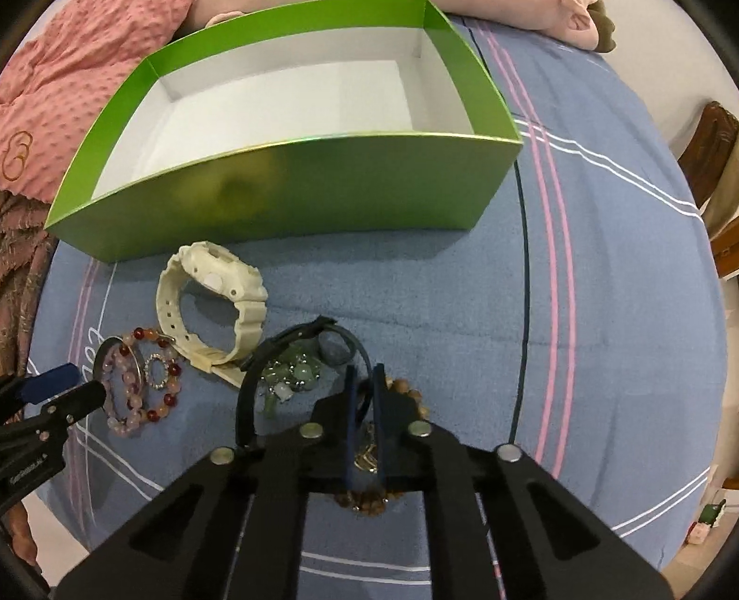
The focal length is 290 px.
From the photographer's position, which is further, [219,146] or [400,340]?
[219,146]

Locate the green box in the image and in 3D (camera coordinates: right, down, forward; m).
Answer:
(299, 191), at (-0.030, -0.047, 0.116)

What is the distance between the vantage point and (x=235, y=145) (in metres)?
0.178

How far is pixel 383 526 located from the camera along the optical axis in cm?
11.7

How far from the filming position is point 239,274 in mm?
119

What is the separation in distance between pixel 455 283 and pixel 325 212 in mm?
77

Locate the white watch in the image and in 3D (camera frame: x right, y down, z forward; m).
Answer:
[247, 318], at (-0.055, 0.008, 0.121)

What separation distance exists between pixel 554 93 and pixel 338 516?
40.3 cm

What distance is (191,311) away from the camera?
5.85 inches

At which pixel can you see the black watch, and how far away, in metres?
(247,383), 0.114 metres

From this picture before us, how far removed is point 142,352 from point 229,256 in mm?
98

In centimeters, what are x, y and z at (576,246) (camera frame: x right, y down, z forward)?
(13.9, -3.6, 15.5)

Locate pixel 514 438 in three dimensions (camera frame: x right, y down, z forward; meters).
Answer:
(0.078, 0.074, 0.128)

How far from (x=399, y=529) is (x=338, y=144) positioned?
0.180 metres

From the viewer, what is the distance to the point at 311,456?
0.070 m

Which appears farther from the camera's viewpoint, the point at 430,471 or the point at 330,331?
the point at 330,331

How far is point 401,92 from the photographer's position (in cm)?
18.9

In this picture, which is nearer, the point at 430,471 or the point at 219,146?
the point at 430,471

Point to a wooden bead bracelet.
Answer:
(407, 386)

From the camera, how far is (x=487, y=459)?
0.225 ft

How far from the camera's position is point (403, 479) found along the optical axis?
2.51 inches
